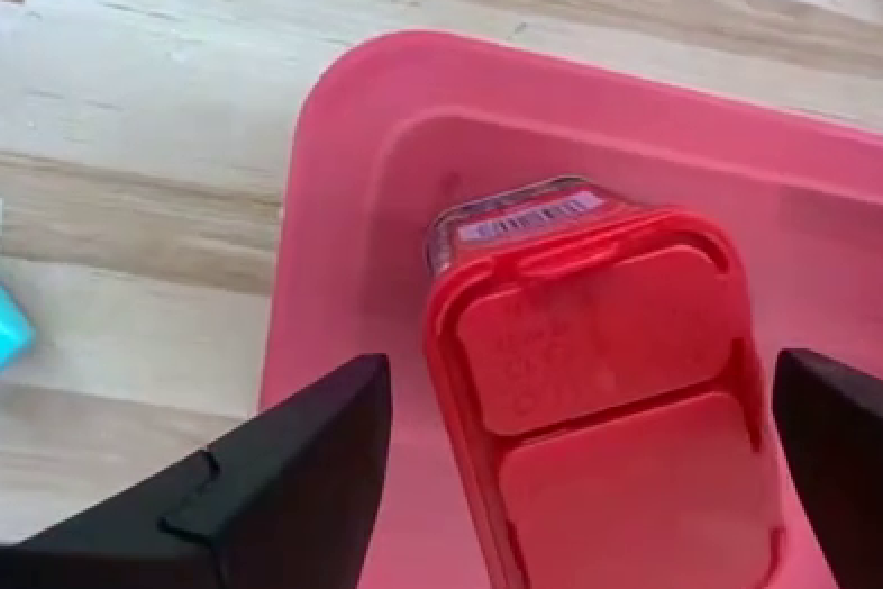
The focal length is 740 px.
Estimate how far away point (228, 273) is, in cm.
17.7
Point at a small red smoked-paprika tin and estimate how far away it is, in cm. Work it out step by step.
Pixel: (592, 358)
Opposite edges: (454, 448), (759, 361)
Apparent size = √((759 - 454)² + (448 - 361)²) = 317 px
Real size ≈ 4.6 cm
Distance = focal length · real size / apparent size = 740 · 4.6 / 317 = 10.7 cm
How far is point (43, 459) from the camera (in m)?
0.180
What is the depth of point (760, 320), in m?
0.195
